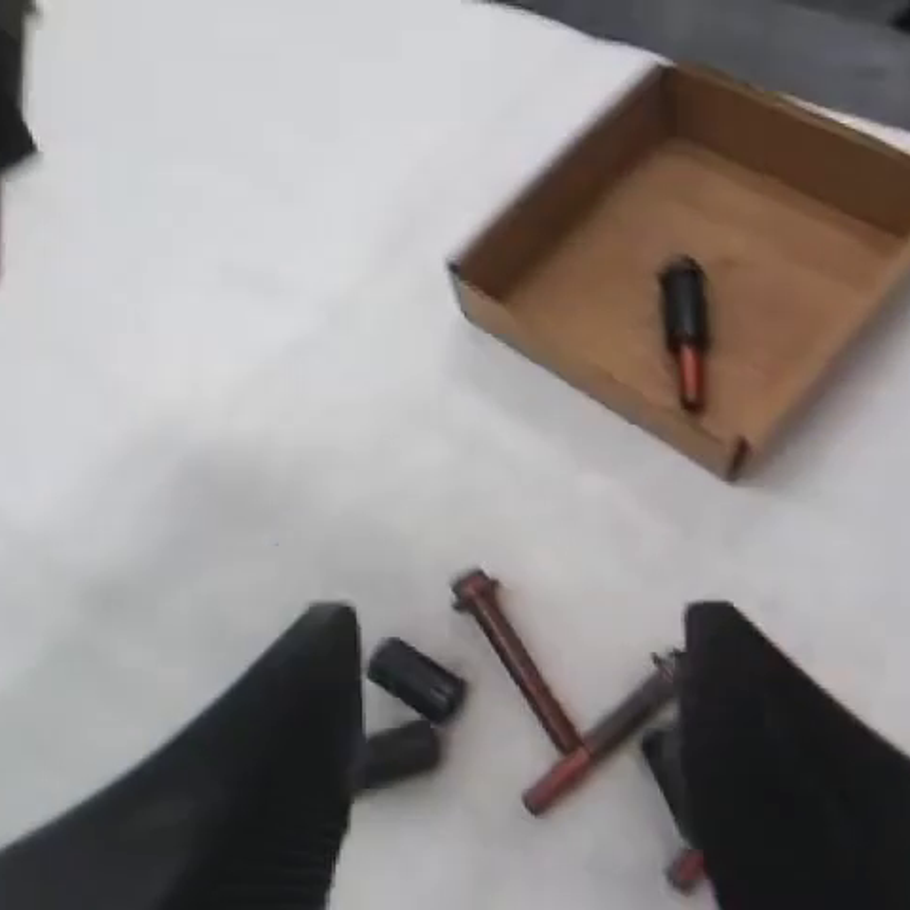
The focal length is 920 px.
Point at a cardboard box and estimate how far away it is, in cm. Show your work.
Location: (806, 217)
Opposite edges: (582, 388), (808, 110)
Apparent size = √((808 - 582)² + (388 - 110)²) = 358 px
Actual size ≈ 16.4 cm
Distance from the camera = focal length × actual size / apparent size = 920 × 16.4 / 358 = 42.1 cm
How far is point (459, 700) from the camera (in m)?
0.332
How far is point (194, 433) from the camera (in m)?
0.409
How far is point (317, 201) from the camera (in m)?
0.473
